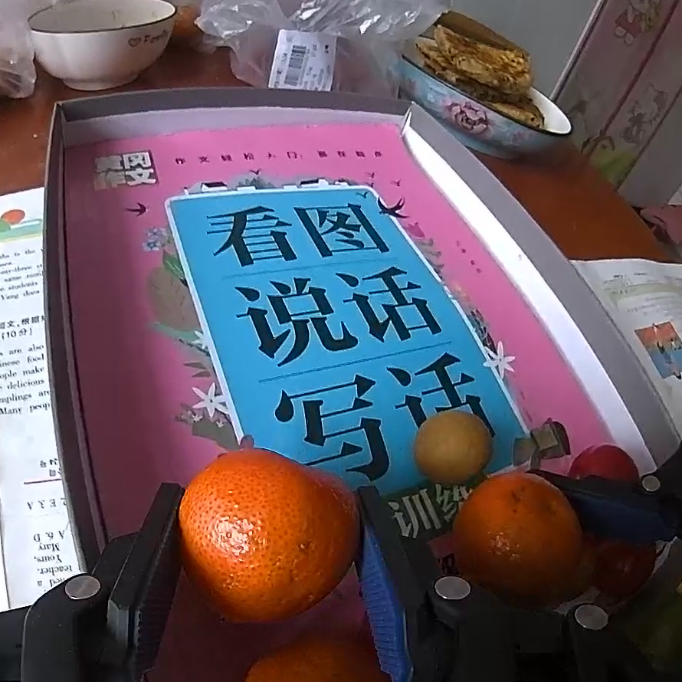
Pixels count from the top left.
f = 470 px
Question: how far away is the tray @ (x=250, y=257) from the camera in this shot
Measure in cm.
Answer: The depth is 19.9 cm.

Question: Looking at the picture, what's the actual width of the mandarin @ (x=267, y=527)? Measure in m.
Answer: Just about 0.039 m.

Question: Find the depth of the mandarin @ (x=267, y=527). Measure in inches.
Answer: Estimated at 3.7 in.

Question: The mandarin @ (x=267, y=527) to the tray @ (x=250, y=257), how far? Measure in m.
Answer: They're about 0.134 m apart.

